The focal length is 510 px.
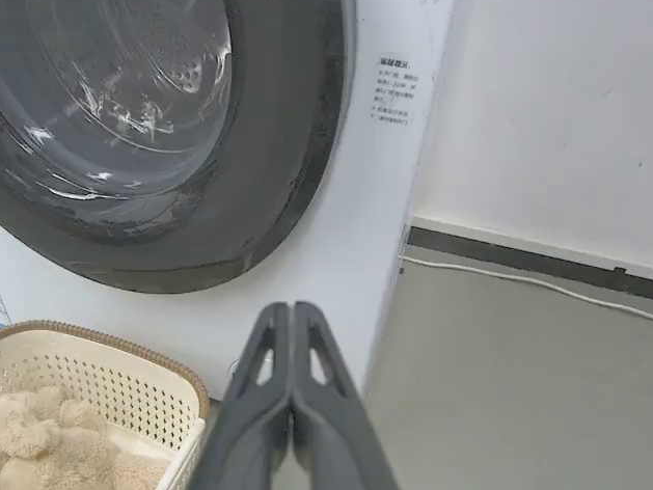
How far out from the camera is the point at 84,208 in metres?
0.514

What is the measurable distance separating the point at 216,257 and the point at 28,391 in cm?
36.3

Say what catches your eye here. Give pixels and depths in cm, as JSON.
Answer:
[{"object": "door", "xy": [293, 107], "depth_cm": 38.0}]

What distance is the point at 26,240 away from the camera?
54.1 cm

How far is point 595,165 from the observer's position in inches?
36.31

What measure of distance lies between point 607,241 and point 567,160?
0.595ft

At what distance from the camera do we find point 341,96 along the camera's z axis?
14.38 inches

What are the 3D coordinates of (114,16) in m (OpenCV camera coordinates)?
(-0.196, -0.212, 0.471)

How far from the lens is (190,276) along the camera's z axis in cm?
49.3

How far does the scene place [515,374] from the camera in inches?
32.69

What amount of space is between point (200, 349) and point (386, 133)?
364 millimetres

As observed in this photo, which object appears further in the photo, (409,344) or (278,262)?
(409,344)

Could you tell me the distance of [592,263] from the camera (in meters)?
1.007

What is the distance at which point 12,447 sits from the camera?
486 mm

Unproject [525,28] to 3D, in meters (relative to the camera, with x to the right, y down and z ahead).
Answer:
(0.306, -0.335, 0.847)

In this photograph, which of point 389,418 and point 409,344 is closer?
point 389,418

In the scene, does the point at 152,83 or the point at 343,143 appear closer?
the point at 343,143

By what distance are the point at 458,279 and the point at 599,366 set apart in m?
0.284
